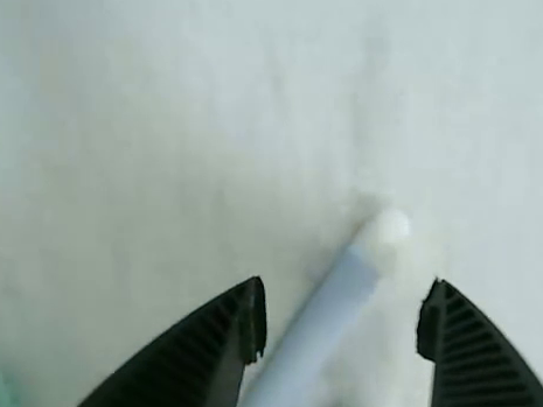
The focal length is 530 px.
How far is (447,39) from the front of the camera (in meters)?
0.15

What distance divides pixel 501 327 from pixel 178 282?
0.322ft

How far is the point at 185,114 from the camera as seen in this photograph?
16.4cm

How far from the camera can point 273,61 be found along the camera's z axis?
158 mm

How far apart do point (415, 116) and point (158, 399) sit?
10.4 centimetres

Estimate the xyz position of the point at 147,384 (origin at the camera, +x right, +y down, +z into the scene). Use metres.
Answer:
(-0.022, 0.033, 0.095)

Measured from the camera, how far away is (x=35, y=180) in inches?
6.85

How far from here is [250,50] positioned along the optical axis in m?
0.16

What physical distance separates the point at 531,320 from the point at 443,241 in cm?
3.3

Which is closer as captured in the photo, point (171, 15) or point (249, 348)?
point (249, 348)

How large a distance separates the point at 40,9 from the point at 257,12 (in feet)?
0.23

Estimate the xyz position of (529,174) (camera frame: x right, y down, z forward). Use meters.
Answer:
(0.073, -0.008, 0.146)

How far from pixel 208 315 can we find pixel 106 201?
0.07 metres

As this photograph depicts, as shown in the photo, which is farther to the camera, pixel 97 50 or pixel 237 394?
pixel 97 50

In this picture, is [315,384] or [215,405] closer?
[215,405]

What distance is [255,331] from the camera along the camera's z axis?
127 millimetres

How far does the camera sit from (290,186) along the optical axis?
15.8 centimetres

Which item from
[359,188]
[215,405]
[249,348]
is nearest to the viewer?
[215,405]

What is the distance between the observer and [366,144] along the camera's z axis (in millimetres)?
154

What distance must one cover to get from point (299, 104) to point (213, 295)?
6.4 cm

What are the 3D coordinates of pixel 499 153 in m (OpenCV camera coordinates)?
(0.065, -0.014, 0.148)

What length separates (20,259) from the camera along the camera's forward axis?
17.6cm

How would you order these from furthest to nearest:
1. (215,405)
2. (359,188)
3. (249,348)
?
(359,188) → (249,348) → (215,405)
